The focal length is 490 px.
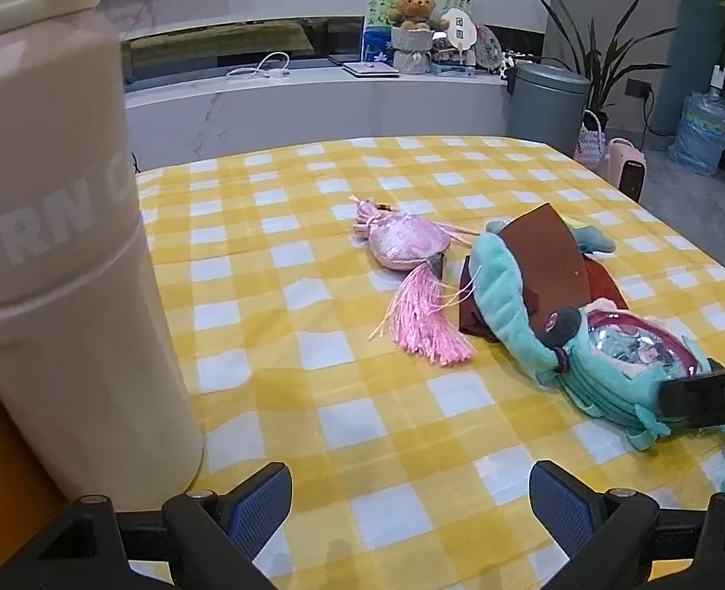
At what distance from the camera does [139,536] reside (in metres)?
0.084

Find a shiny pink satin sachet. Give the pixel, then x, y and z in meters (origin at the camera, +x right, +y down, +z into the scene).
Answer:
(405, 241), at (0.027, -0.035, 0.314)

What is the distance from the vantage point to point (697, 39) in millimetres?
1739

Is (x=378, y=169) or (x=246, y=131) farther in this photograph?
(x=246, y=131)

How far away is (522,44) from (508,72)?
35.9cm

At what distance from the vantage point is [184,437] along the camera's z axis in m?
0.193

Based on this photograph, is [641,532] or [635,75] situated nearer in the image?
[641,532]

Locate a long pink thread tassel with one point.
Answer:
(428,323)

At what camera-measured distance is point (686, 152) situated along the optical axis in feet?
6.432

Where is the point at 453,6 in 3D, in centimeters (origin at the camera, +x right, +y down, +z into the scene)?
(29.1, -103.2, 148.6)

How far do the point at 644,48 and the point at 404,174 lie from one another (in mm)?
2055

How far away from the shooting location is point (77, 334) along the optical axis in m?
0.135

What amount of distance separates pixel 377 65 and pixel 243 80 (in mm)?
447

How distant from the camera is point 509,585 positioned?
0.498 ft

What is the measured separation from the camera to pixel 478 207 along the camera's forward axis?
40.8cm

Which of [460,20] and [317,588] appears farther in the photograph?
[460,20]

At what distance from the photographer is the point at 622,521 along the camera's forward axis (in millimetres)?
79

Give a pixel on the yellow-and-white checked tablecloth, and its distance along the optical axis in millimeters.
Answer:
(382, 415), 222 millimeters

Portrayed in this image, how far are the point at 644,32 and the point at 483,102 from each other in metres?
1.023

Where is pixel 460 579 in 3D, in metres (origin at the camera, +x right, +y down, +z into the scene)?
(0.035, 0.104, 0.156)
